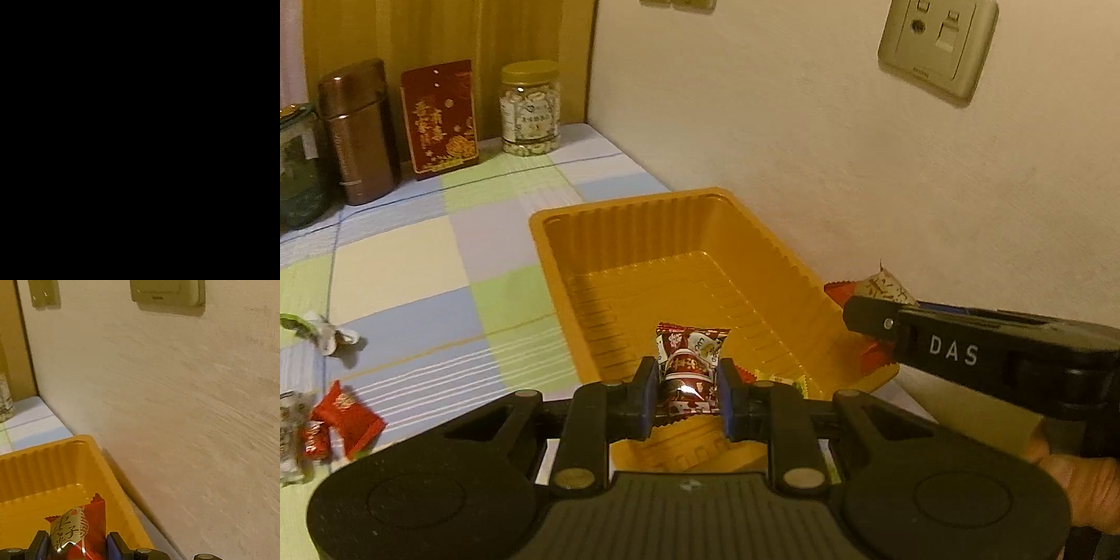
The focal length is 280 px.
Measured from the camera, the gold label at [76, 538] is 11.3 cm away.
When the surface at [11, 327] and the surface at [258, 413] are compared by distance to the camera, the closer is the surface at [258, 413].
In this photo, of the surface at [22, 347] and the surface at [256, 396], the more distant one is the surface at [22, 347].
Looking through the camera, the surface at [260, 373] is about 15.6 cm away.
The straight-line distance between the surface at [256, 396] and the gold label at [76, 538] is 13.1 cm.
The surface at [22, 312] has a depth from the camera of 63.8 cm.
